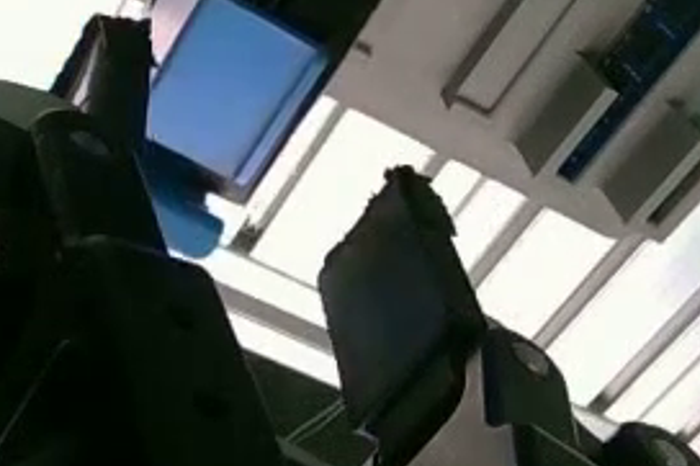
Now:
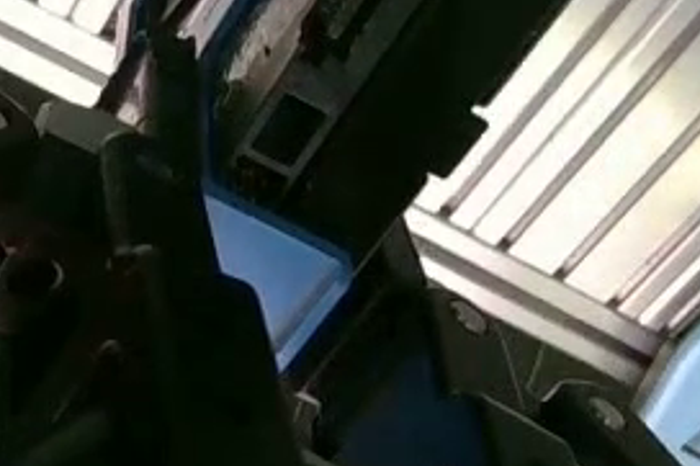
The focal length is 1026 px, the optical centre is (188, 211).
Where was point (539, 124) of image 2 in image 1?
out of view
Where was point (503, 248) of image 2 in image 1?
hidden
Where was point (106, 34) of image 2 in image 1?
hidden
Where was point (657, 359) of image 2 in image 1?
out of view
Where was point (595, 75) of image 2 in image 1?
out of view
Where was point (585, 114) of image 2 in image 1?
out of view
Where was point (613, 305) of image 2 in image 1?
out of view
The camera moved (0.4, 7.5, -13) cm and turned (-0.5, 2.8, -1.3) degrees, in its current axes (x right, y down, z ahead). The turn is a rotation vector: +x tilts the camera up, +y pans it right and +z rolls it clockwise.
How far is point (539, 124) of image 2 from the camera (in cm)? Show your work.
In image 1: out of view, so can't triangulate
Depth ≈ 50.9 cm
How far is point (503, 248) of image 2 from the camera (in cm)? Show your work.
In image 1: hidden, so can't triangulate
Depth ≈ 54.9 cm
